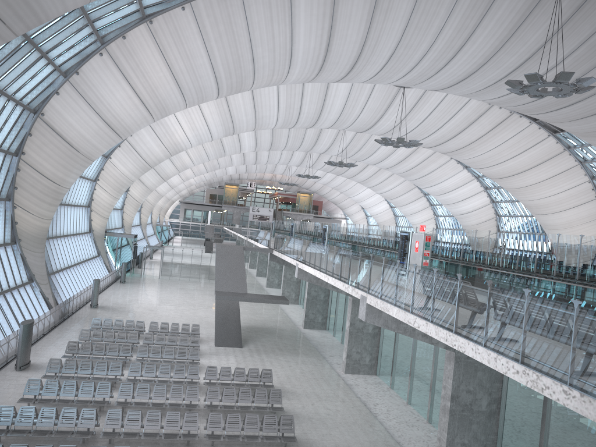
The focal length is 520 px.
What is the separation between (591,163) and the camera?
47.8 meters

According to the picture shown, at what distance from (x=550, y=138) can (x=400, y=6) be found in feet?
92.2

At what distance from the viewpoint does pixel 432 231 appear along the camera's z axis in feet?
80.7

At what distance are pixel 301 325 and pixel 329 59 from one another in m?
17.4

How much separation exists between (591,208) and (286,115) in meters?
31.7

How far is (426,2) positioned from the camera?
25.8 metres

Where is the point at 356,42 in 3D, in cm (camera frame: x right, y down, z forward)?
(319, -984, 2811)

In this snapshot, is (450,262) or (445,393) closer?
(445,393)

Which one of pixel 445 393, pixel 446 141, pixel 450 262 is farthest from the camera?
pixel 446 141

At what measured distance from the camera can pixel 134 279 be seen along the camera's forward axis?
49.3 meters

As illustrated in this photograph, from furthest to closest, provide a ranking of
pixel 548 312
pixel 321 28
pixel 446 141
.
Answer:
pixel 446 141 → pixel 321 28 → pixel 548 312

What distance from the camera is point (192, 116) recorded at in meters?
43.4

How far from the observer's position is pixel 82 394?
1658cm

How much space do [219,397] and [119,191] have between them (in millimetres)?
33188

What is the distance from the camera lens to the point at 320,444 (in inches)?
622

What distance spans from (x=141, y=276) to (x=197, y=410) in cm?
3546

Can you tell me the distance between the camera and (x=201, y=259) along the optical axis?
171ft

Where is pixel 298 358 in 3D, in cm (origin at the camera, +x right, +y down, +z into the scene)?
(1, 677, 2583)

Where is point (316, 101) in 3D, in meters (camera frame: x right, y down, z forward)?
(1.61, -10.68, 45.23)

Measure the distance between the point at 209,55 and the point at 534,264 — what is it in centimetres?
1834

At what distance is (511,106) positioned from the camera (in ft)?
121

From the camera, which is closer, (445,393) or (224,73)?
(445,393)

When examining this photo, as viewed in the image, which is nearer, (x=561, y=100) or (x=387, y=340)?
(x=387, y=340)
